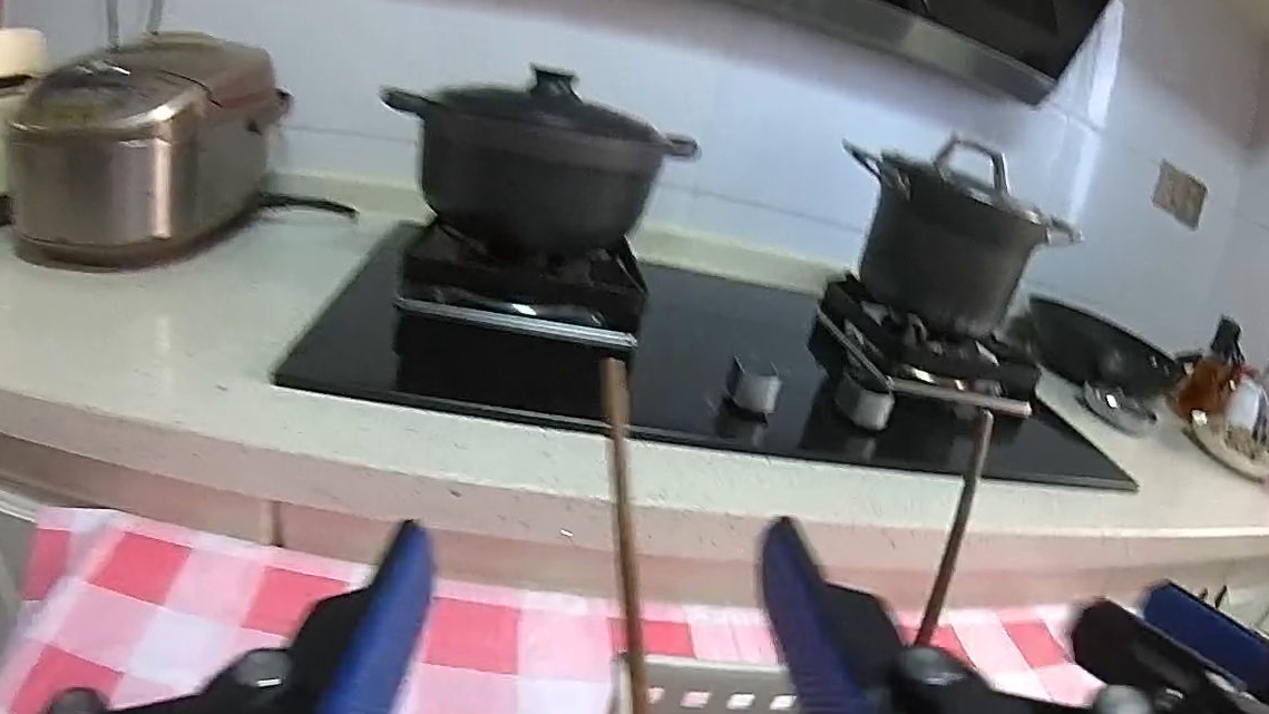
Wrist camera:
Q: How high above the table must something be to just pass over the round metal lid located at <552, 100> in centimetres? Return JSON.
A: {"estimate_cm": 30.9}
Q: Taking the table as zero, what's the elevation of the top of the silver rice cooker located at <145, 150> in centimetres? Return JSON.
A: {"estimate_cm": 29.6}
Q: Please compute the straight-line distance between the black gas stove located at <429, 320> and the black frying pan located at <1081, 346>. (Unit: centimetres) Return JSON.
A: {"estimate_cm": 88.8}
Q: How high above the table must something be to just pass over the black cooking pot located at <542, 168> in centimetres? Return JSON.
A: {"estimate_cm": 29.0}
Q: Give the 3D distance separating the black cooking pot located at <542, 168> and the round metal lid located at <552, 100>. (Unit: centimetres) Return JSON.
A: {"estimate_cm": 8.2}
